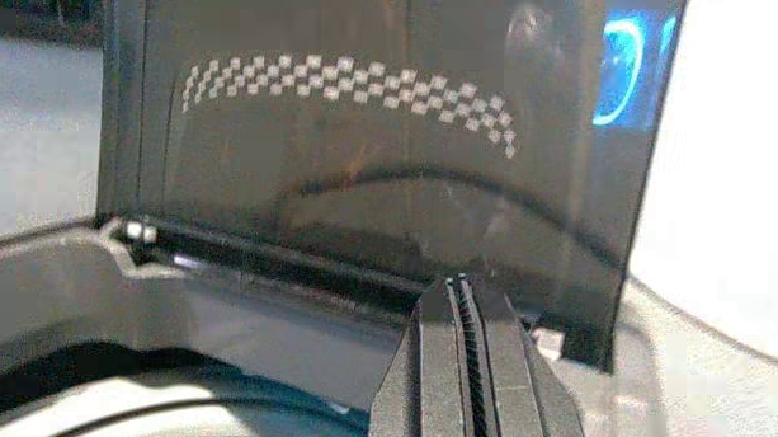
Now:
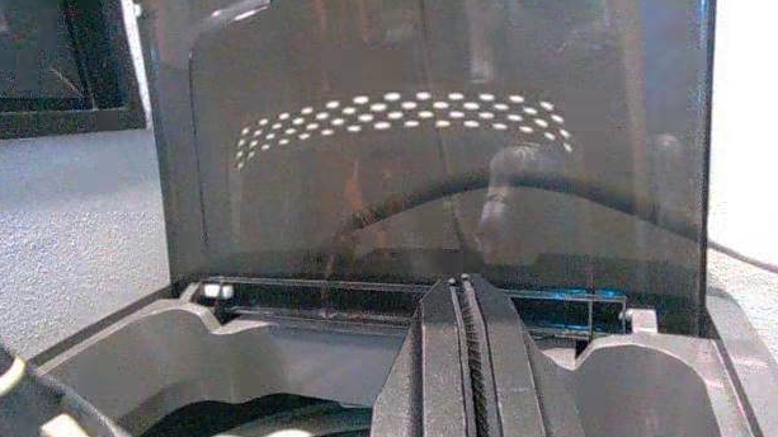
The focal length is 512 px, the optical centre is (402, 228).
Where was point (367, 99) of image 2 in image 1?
[322, 61]
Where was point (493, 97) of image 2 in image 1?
[447, 81]
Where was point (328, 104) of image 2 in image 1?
[282, 59]
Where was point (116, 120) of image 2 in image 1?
[81, 36]
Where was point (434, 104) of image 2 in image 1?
[387, 79]
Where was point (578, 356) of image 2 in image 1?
hidden
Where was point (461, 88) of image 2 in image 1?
[417, 67]
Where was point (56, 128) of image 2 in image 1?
[9, 30]
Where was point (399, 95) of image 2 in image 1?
[354, 63]
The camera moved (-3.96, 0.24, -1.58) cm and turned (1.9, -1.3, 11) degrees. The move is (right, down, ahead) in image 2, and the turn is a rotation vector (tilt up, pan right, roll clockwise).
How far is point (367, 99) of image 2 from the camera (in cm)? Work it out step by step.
Same point in image 1: (322, 61)
Lens distortion: small
With the camera's turn undone = (322, 61) rotated by (-1.9, 1.3, -11) degrees = (306, 97)
Shift in x = 306 - 367 = -61 px
Pixels from centre = 306 - 402 = -96 px
Depth = (focal length * move right - pixels from centre * move ahead) / shift = (512 * (-3.96) - (-96) * (-1.58)) / (-61) = (-2027.52 - 151.68) / (-61) = -2179.2 / (-61) = 35.7 cm
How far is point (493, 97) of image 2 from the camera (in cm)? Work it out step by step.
Same point in image 1: (447, 81)
Lens distortion: small
With the camera's turn undone = (447, 81) rotated by (-1.9, 1.3, -11) degrees = (431, 92)
Shift in x = 431 - 493 = -62 px
Pixels from centre = 431 - 402 = 29 px
Depth = (focal length * move right - pixels from centre * move ahead) / shift = (512 * (-3.96) - 29 * (-1.58)) / (-62) = (-2027.52 - (-45.82)) / (-62) = -1981.7 / (-62) = 32.0 cm
